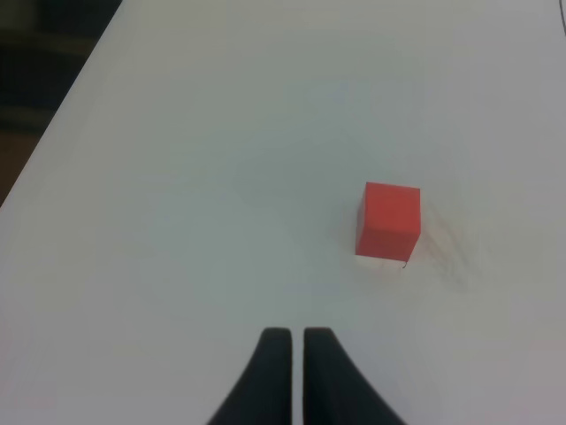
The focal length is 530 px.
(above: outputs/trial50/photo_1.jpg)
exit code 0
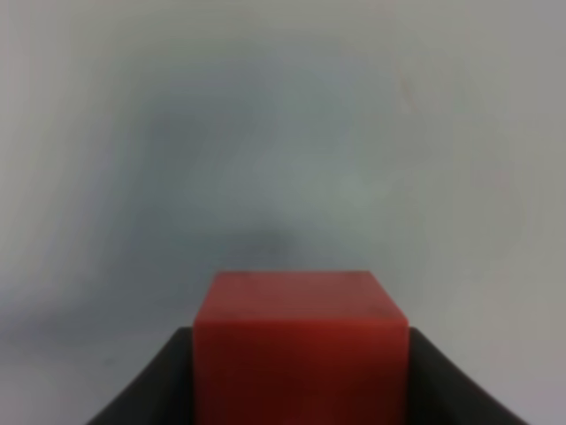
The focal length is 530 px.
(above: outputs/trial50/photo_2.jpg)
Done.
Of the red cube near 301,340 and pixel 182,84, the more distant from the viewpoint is pixel 182,84.
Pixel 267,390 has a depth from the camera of 9.7 cm.
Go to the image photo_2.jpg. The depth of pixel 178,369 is 9.6 cm.
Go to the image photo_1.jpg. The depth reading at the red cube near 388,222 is 36.3 cm.
